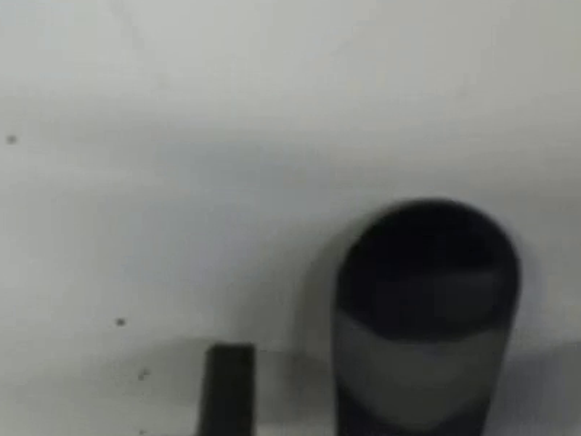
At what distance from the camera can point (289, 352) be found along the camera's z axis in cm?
17.0

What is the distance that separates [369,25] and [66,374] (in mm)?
73

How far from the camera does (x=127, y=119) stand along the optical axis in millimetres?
149

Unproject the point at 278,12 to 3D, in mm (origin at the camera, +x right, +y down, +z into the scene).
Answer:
(-2, -27, 143)

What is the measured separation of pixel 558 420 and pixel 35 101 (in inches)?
3.97

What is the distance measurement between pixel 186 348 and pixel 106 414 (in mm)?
19

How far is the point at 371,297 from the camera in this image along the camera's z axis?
160mm

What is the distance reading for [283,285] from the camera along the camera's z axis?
0.164 meters

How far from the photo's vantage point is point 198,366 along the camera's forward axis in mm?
170

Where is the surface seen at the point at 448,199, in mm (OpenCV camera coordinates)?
(23, -2, 158)

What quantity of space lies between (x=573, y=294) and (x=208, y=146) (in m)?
0.062

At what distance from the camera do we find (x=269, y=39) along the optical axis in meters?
0.144

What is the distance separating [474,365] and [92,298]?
0.060m

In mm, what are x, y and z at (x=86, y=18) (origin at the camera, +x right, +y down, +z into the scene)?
(-27, -26, 141)

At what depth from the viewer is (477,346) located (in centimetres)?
16.4

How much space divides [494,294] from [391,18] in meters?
0.045

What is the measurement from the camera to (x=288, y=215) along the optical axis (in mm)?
158

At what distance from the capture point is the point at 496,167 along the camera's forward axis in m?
0.156
